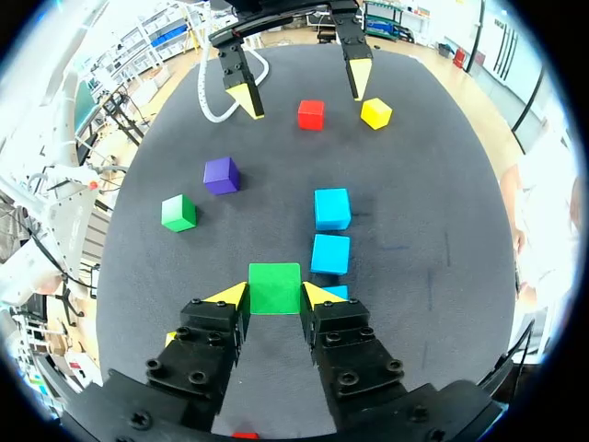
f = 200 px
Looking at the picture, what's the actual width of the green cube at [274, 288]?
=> 0.027 m
